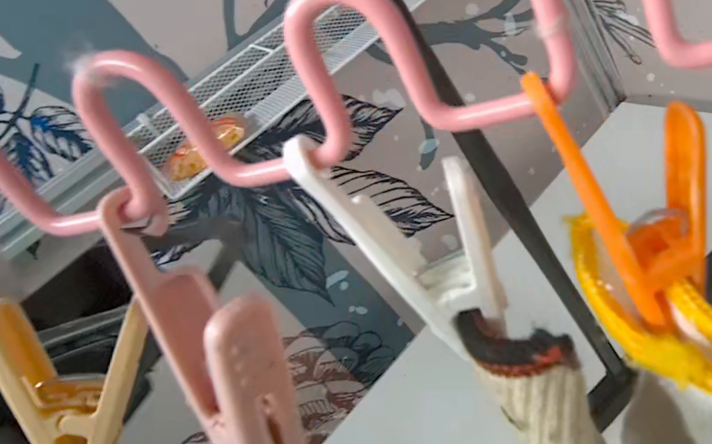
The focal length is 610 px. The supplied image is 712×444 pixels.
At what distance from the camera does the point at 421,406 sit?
28.02 inches

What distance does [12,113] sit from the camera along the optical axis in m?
0.681

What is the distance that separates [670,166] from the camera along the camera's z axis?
0.301 ft

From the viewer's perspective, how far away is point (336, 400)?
86.2 cm

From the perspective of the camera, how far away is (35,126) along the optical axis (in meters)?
0.690

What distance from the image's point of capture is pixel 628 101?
87.5 centimetres

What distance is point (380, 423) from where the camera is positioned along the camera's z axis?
2.429 ft

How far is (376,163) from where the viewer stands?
816 mm
